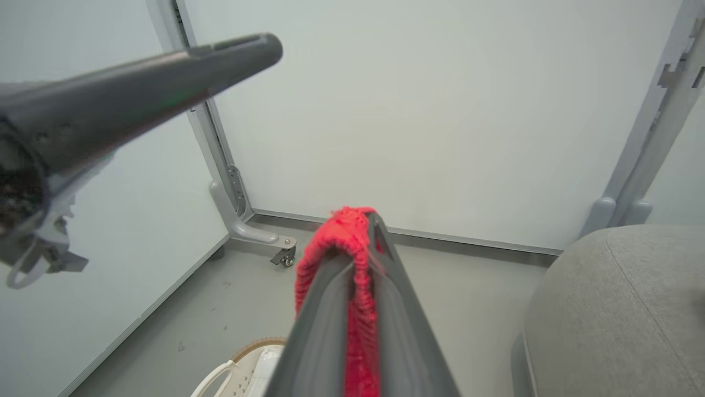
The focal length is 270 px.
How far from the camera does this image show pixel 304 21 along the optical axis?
1.795ft

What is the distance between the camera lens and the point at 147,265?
0.572 metres

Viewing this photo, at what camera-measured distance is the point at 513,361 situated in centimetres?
51.3

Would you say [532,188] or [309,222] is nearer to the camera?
[532,188]

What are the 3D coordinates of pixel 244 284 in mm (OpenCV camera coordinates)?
(-295, 239, 738)

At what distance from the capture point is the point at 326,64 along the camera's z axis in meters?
0.584

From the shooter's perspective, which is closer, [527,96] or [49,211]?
[49,211]

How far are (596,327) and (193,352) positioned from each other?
0.713m

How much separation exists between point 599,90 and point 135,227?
92.3 centimetres

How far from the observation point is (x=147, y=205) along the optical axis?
1.835 ft

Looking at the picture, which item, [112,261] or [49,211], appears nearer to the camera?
[49,211]

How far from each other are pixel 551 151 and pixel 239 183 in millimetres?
818

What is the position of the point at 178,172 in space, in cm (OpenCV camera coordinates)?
(-40.1, -5.9, 61.7)

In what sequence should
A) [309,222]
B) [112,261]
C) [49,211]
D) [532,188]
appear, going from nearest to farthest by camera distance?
1. [49,211]
2. [112,261]
3. [532,188]
4. [309,222]

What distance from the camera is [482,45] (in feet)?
1.585

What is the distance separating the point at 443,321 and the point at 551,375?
27.5 cm

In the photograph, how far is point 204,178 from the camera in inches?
27.02

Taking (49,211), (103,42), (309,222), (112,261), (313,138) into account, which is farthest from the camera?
(309,222)

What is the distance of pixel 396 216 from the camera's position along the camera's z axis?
2.436 feet

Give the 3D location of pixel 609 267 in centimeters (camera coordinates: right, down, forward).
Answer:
(29.9, 8.1, 30.2)

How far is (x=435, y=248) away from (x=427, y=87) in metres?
0.460

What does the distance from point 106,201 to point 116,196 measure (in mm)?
18

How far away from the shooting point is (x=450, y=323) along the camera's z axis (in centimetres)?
59.4
